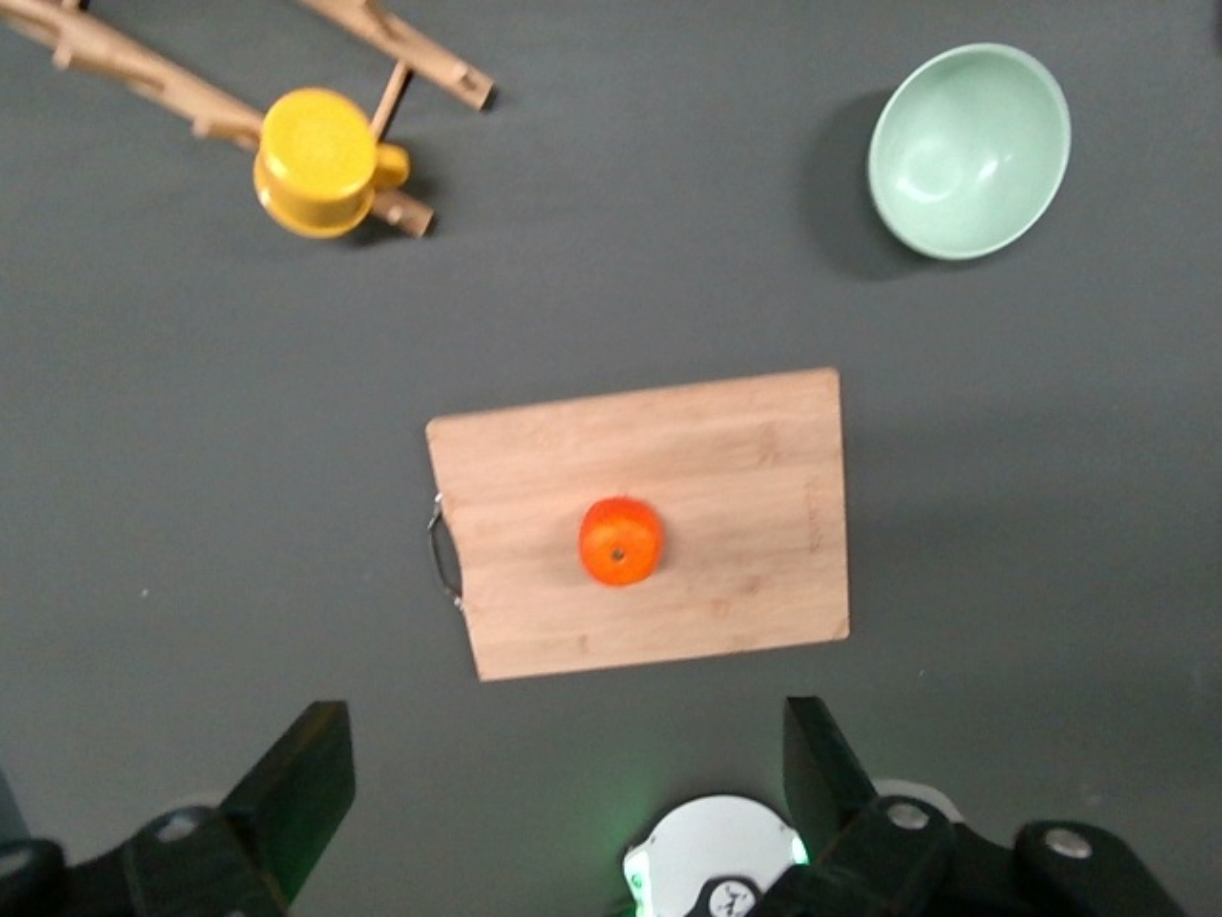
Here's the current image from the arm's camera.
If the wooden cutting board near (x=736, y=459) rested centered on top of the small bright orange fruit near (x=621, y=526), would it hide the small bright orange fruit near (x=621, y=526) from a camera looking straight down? Yes
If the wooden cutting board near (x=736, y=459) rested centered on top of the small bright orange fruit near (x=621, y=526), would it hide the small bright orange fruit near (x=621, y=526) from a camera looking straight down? Yes
